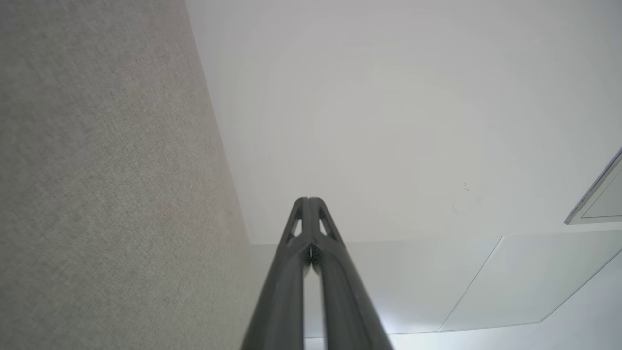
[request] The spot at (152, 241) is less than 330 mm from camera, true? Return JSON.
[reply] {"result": true}
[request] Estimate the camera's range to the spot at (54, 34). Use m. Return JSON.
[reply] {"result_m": 0.132}
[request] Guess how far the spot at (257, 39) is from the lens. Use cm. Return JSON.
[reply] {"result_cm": 48.1}
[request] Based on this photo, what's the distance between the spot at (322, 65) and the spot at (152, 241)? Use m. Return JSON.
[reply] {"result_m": 0.438}
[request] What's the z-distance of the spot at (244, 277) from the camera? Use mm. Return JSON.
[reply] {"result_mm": 504}
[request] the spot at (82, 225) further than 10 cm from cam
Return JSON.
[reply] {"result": true}
